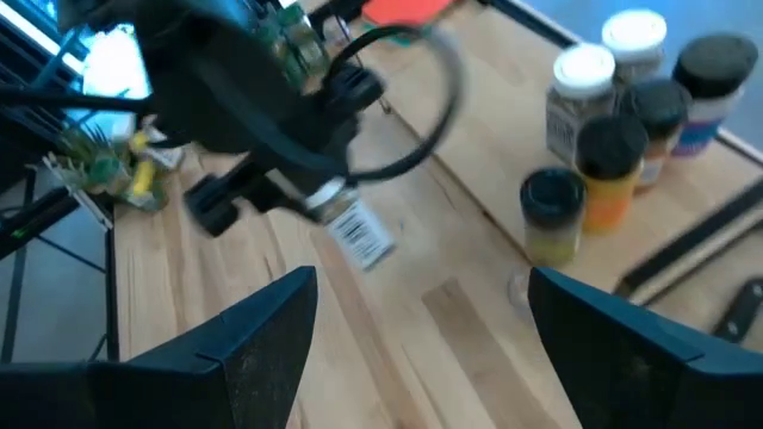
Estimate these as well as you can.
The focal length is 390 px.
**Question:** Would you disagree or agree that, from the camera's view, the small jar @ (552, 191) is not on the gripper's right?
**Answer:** disagree

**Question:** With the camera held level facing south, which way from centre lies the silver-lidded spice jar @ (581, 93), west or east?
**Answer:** west

